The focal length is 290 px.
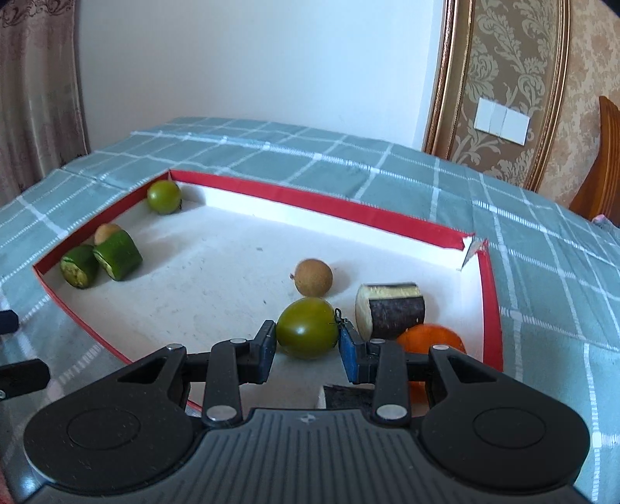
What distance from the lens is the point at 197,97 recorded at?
2.449ft

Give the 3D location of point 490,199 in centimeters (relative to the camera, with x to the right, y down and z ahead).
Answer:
(27.2, -8.9, 36.3)

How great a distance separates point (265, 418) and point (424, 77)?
32.78 inches

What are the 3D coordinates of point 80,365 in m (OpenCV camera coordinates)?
(-0.146, 0.068, 0.135)

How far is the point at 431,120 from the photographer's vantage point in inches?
24.39

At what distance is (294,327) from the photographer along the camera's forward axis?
13.0cm

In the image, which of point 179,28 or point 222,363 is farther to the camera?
point 179,28

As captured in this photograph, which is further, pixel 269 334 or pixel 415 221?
pixel 415 221

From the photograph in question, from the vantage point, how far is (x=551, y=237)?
11.77 inches

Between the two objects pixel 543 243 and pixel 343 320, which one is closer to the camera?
pixel 343 320

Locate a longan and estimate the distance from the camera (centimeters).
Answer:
(313, 277), 18.6 centimeters

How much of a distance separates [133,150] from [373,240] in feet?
1.536

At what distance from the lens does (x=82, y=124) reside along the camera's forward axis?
77.8cm

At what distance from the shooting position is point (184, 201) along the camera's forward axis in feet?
0.942

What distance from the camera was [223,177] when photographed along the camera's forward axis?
0.880 feet

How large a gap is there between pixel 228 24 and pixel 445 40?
58.2cm

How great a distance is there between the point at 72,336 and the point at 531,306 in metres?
0.371

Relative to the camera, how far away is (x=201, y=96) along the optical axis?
74.4cm
